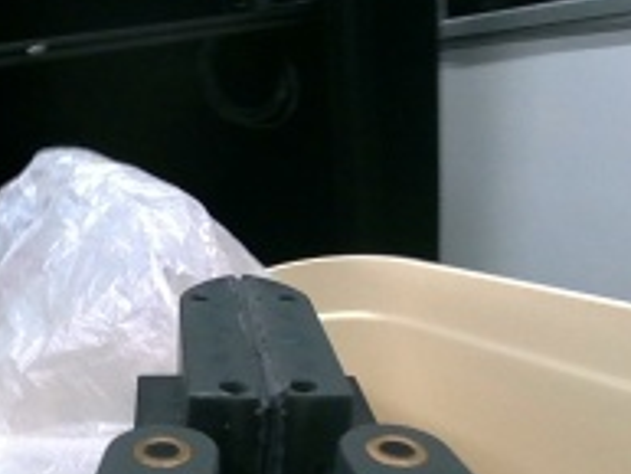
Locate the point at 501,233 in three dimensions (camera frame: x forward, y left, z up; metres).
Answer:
(1.883, -0.446, 0.003)

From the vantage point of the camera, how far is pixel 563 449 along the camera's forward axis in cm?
22.2

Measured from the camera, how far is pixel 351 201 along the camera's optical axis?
1713mm

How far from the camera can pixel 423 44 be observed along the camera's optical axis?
1.601 metres

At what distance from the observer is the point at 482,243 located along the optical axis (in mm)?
1934

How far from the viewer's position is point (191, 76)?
1544 mm

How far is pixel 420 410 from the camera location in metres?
0.261

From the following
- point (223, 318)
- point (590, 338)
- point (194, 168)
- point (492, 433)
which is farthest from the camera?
point (194, 168)

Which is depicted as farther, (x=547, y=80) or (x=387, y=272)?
(x=547, y=80)

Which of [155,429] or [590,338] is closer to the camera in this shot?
[155,429]

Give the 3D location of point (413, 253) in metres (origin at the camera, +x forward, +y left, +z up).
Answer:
(1.755, -0.221, -0.042)

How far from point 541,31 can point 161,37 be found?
812 mm

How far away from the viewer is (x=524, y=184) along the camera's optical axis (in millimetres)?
1796

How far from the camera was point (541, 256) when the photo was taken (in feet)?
5.964

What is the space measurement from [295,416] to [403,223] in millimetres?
1672

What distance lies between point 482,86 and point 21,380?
1764mm

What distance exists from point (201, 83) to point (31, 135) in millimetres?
405

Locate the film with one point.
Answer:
(27,325)
